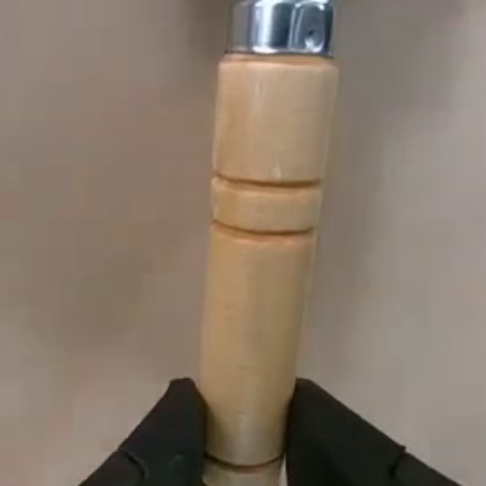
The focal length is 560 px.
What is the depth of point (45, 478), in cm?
11.7
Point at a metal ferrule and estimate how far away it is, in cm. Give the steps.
Position in the image: (276, 26)
Opposite edges: (232, 25), (331, 28)
Size in pixels = sqrt((331 - 232)**2 + (28 - 25)**2) = 99 px
Physical size ~ 1.3 cm
Distance from the camera = focal length * physical size / size in pixels = 560 * 1.3 / 99 = 7.4 cm
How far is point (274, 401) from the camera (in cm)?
8.9
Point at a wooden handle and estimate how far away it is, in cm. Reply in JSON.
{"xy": [276, 88], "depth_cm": 7.2}
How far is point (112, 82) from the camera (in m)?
0.088
